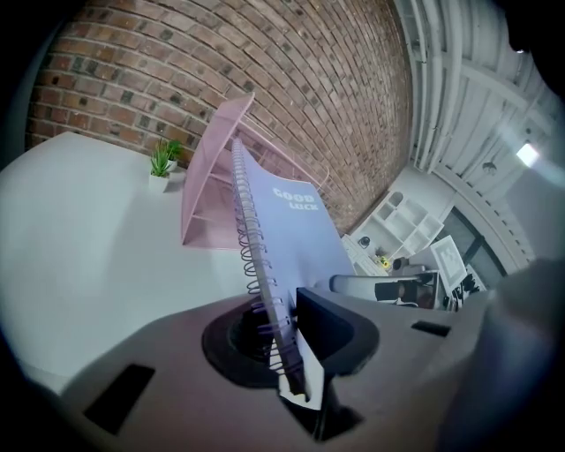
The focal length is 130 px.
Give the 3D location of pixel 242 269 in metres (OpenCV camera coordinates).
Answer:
(-0.097, 0.106, 0.288)

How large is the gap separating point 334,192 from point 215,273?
1162mm

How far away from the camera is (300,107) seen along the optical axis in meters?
0.503

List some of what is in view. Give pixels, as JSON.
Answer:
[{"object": "spiral binding", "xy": [259, 264]}, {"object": "notebook", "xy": [286, 235]}]

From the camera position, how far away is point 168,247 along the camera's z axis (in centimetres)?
20.2

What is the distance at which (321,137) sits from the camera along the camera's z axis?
682 mm

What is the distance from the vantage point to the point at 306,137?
64.0 centimetres

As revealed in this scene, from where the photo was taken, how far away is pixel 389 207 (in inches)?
71.85

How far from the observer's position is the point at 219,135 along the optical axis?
0.579 feet

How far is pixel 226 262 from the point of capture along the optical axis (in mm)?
273

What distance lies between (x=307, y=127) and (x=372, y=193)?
5.574ft

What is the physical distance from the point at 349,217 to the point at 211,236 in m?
1.922

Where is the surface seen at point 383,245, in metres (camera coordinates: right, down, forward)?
(1.610, 0.363, 1.855)

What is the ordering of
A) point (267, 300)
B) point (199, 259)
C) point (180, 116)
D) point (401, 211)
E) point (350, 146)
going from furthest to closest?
point (401, 211), point (350, 146), point (180, 116), point (199, 259), point (267, 300)

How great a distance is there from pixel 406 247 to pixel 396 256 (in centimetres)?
20.4

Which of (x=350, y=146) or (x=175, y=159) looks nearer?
(x=175, y=159)

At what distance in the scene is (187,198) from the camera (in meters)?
0.250
